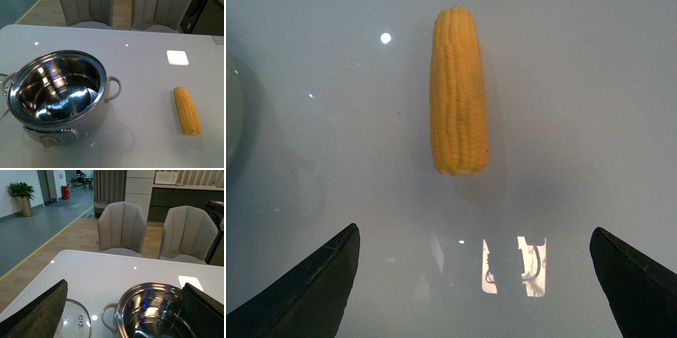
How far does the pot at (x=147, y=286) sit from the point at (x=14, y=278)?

~192.0 centimetres

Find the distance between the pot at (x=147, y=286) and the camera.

~40.8 centimetres

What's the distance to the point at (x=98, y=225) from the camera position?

~135.1 centimetres

